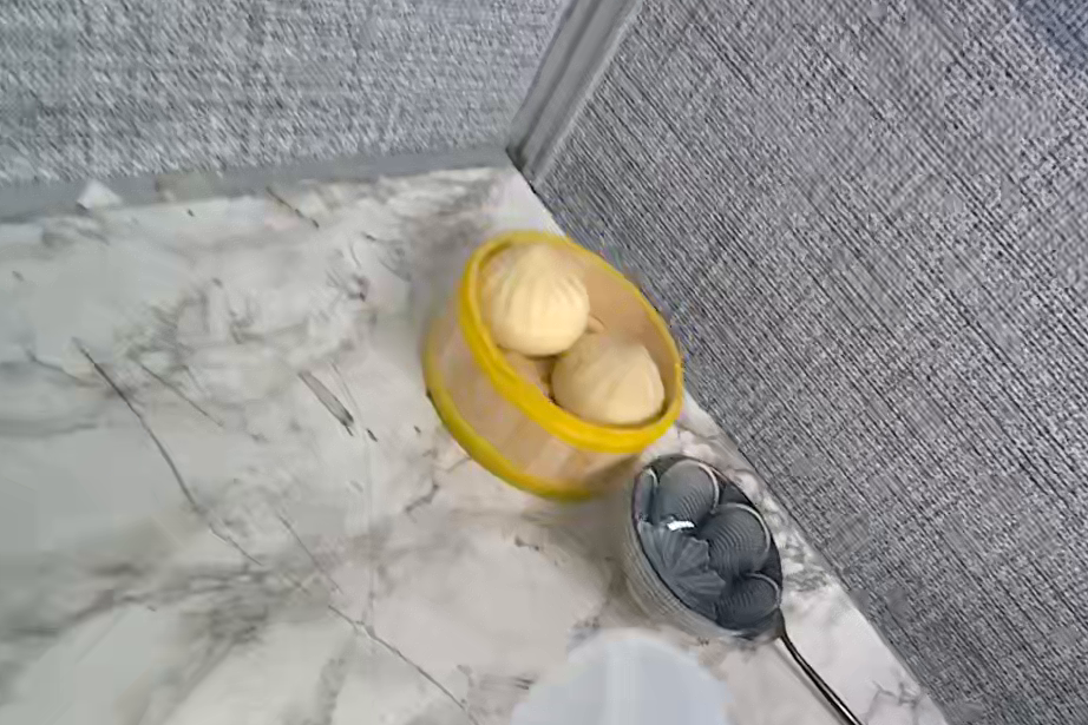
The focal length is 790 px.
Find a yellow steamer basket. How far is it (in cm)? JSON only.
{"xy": [555, 454], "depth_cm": 47.7}
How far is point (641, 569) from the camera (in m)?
0.462
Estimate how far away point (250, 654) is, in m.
0.352
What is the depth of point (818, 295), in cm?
63.3
